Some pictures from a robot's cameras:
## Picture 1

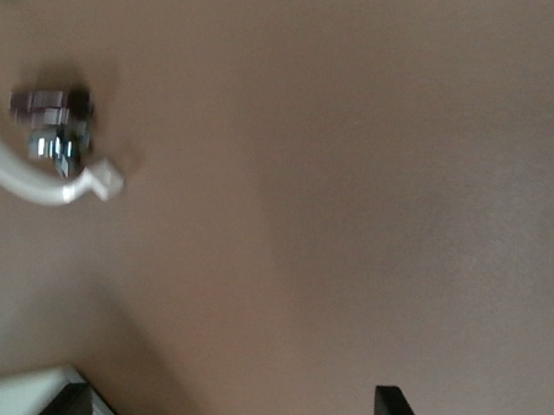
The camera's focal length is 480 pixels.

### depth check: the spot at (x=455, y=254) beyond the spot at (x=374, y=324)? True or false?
false

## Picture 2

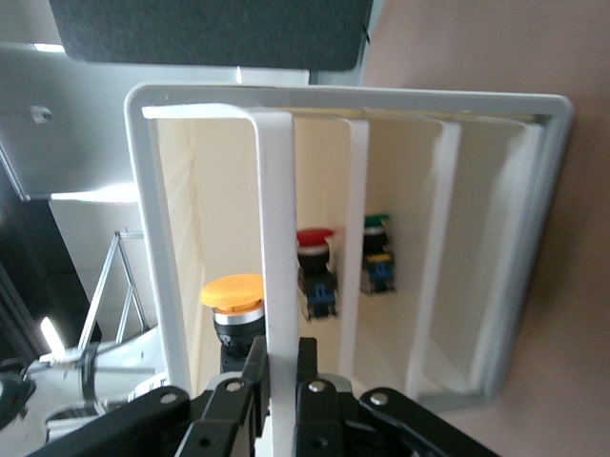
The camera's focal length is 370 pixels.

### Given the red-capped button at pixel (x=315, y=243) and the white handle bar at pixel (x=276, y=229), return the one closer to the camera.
the white handle bar

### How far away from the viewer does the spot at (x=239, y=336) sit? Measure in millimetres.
183 mm.

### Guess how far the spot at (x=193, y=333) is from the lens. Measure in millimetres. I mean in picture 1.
It's about 481 mm away.

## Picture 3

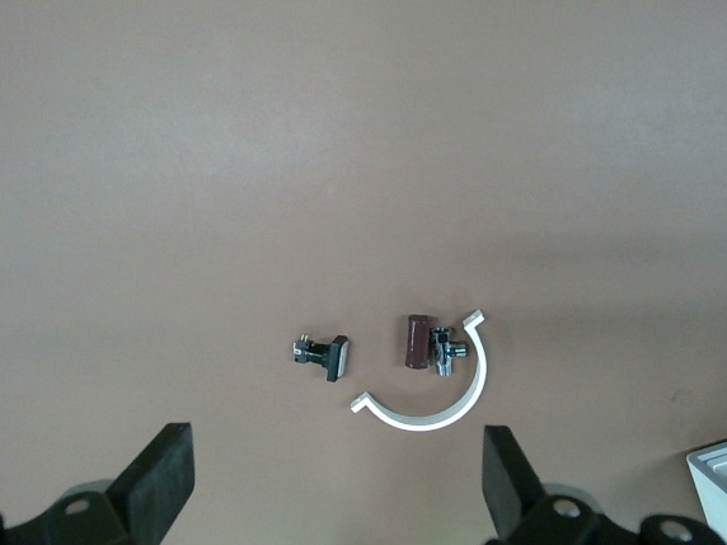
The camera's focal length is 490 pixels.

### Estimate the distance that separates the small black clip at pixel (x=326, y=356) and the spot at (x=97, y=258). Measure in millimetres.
I'd say 313 mm.

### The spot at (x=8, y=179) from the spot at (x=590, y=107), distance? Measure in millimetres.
~702 mm

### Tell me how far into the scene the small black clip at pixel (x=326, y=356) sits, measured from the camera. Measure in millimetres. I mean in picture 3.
I'd estimate 597 mm.

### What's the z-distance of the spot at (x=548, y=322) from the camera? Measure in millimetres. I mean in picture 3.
That's 598 mm.

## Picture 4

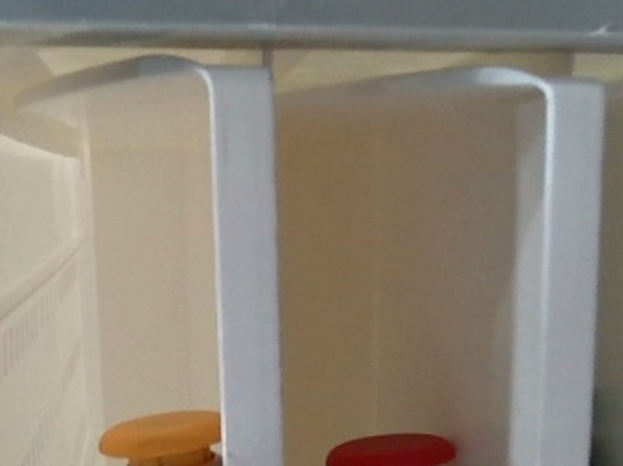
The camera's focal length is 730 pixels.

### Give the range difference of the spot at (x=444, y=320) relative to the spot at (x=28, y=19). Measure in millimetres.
The spot at (x=444, y=320) is 90 mm farther back.

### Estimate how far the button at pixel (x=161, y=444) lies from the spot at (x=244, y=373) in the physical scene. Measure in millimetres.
About 69 mm, straight-line.

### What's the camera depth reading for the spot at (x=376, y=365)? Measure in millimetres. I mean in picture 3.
Estimated at 620 mm.

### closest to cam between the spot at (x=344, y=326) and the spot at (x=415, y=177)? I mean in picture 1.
Going with the spot at (x=415, y=177).

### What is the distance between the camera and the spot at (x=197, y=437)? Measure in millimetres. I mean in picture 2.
89 mm or so.

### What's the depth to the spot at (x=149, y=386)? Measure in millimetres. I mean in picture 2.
I'd say 589 mm.

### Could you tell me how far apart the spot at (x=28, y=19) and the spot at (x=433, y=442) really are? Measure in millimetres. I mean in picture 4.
It's about 156 mm.

